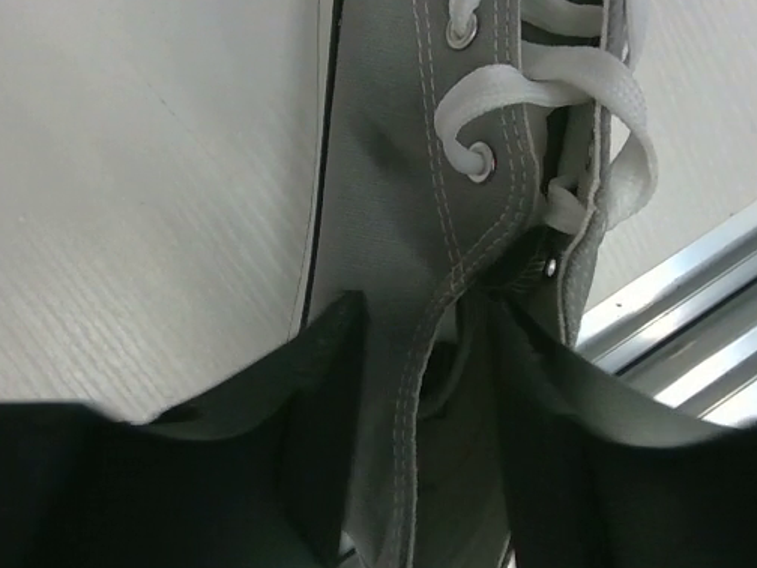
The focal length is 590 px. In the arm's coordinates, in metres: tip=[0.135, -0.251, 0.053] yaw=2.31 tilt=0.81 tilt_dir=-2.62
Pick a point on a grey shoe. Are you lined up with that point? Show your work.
Grey shoe: at (458, 188)
Where the gripper would land if lowered straight down: (424, 306)
Error right in the image ≈ 0.006 m
Error up in the image ≈ 0.030 m
Image right, in the arm's axes = (cos(yaw), sin(yaw)) = (cos(2.31), sin(2.31)) = (-0.674, 0.739)
Image up, in the arm's axes = (-sin(yaw), cos(yaw)) = (-0.739, -0.674)
Move = error right * image right + error up * image up = 0.006 * (-0.674, 0.739) + 0.030 * (-0.739, -0.674) = (-0.026, -0.016) m
New position = tip + move = (0.135, -0.251) + (-0.026, -0.016) = (0.109, -0.267) m
Length of the move = sqrt((-0.026)^2 + (-0.016)^2) = 0.031 m
Lined up (within 0.02 m)? 0.031 >= 0.02, so no
